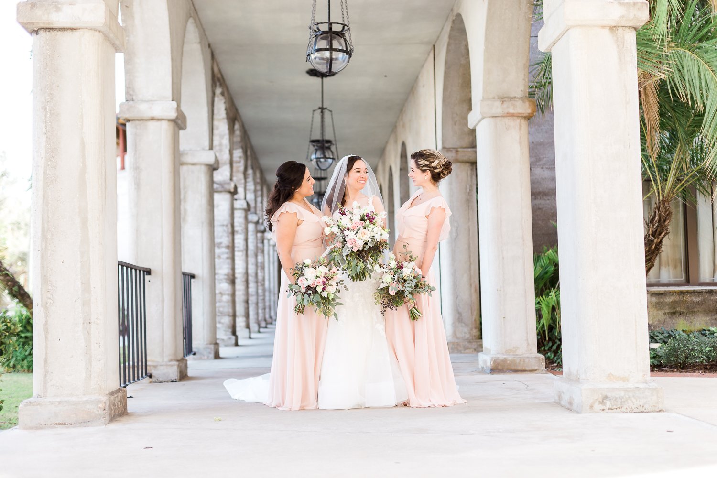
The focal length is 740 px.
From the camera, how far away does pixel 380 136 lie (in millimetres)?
18016

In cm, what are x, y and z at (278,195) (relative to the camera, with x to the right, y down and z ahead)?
(-61, -33, 570)

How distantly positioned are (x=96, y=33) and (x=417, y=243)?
271 cm

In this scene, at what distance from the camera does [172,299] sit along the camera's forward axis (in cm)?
764

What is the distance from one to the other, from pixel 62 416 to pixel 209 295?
5850 millimetres

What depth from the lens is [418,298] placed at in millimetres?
5625

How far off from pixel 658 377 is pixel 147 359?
4.97 meters

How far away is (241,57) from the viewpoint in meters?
11.8

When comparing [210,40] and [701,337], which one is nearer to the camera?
[701,337]

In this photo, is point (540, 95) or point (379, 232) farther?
point (540, 95)

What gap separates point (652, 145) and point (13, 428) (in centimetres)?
630

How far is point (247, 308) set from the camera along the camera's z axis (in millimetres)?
16875

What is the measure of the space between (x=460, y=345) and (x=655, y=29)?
17.4ft

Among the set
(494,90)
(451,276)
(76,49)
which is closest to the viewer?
(76,49)

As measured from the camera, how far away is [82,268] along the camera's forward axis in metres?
4.79

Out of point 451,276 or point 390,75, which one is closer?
point 451,276

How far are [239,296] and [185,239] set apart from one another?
6.19 metres

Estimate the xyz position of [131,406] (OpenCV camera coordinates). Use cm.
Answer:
(-175, 129, 573)

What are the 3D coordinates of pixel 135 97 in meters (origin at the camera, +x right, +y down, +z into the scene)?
(-2.34, -1.49, 7.80)

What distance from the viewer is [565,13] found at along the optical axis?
489 cm

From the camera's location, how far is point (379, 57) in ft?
39.4

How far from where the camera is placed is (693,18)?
25.9ft

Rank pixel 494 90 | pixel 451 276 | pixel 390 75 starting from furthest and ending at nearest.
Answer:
pixel 390 75 > pixel 451 276 > pixel 494 90
